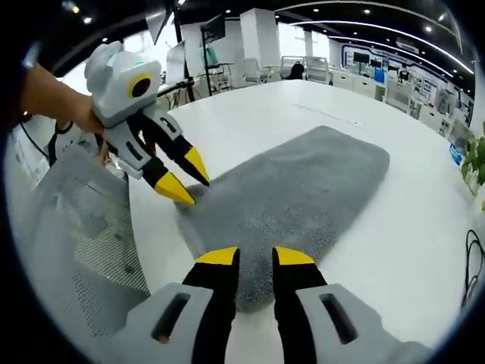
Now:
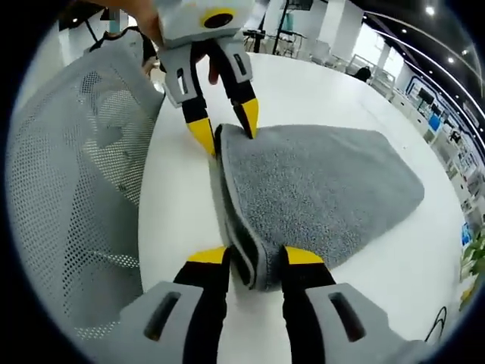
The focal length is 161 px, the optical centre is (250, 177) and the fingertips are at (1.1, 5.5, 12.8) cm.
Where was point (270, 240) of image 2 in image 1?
[247, 271]
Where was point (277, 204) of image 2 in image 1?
[244, 241]
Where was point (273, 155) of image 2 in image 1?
[228, 201]
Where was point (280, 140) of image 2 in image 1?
[226, 189]
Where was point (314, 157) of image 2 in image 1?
[261, 188]
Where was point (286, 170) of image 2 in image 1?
[240, 213]
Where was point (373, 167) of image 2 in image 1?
[324, 165]
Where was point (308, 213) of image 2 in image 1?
[269, 238]
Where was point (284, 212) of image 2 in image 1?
[248, 247]
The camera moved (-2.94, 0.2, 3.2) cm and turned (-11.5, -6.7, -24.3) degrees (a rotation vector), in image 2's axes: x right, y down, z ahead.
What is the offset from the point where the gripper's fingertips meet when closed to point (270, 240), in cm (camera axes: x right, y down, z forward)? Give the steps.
Match in image 1: (247, 271)
Lens distortion: too large to triangulate
Estimated depth ≈ 12.5 cm
Right of the camera ≈ 1.7 cm
Down from the camera ≈ 5.2 cm
Offset = (right, down, depth) - fingertips = (1.7, 5.2, 12.5) - (1.1, 5.5, 12.8) = (0.6, -0.3, -0.3) cm
Would closing now pinch that exact spot? yes
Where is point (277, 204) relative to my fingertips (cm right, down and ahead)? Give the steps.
Match in image 1: (244, 241)
Lens distortion: too large to triangulate
Estimated depth ≈ 14.6 cm
Right of the camera ≈ 2.6 cm
Down from the camera ≈ 2.5 cm
Offset = (right, down, depth) - fingertips = (2.6, 2.5, 14.6) - (1.1, 5.5, 12.8) = (1.5, -3.0, 1.8) cm
Would closing now pinch that exact spot? no
